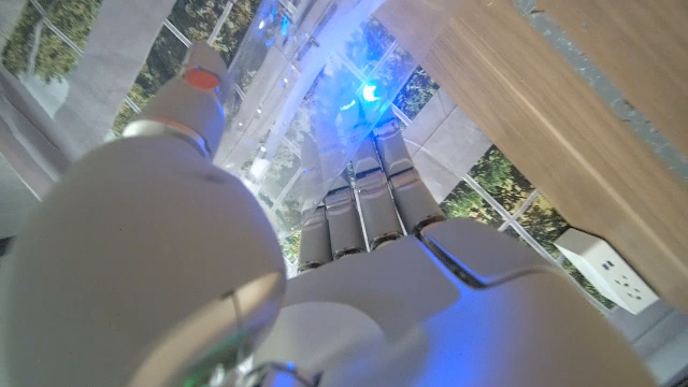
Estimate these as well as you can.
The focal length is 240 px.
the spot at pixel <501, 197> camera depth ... 0.490 metres
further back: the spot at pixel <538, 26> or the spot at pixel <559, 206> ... The spot at pixel <559, 206>
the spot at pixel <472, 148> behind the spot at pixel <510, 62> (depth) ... 0.200 metres
